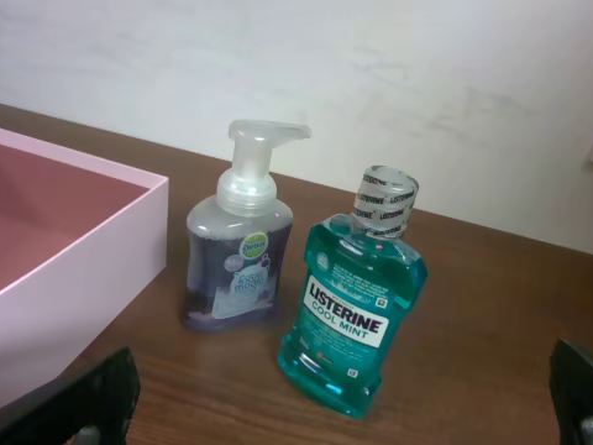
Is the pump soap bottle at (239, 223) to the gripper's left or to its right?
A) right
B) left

B) left

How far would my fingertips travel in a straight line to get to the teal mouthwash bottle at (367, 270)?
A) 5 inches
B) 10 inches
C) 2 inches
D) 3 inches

A) 5 inches

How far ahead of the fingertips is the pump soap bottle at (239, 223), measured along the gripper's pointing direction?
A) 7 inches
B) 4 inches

A) 7 inches

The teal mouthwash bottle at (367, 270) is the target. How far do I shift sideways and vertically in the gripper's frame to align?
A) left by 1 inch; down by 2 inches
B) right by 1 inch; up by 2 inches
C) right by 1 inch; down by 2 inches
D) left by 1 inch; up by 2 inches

C) right by 1 inch; down by 2 inches

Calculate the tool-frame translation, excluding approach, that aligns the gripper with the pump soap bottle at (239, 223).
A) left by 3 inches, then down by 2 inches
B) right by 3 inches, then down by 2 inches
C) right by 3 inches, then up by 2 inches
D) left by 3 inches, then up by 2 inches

A) left by 3 inches, then down by 2 inches

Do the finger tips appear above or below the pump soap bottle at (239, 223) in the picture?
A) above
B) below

B) below

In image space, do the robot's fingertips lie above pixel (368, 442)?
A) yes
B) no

A) yes

